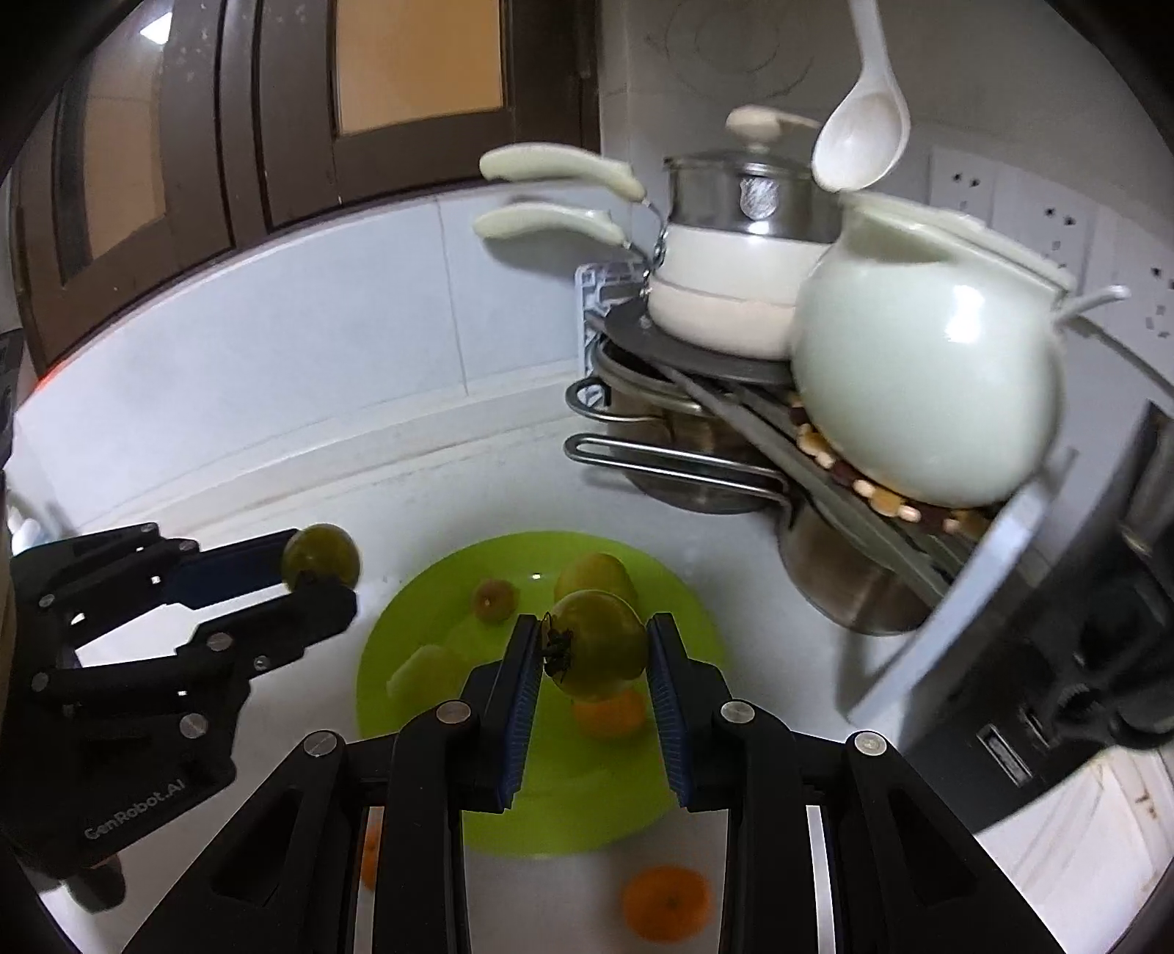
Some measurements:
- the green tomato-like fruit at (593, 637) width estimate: 1 in
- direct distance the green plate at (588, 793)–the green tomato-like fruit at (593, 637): 6 in
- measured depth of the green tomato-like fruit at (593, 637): 4 in
